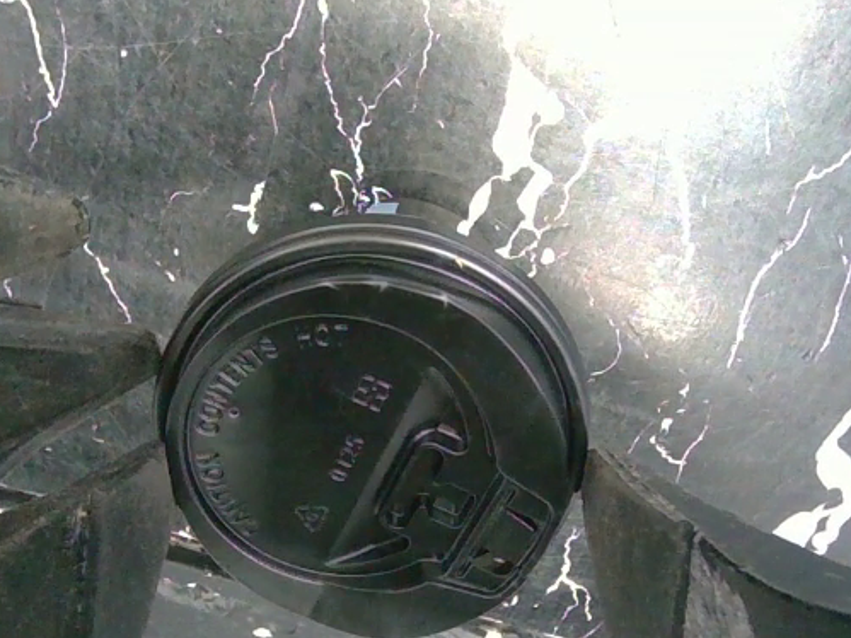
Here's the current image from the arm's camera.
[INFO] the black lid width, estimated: 81 mm
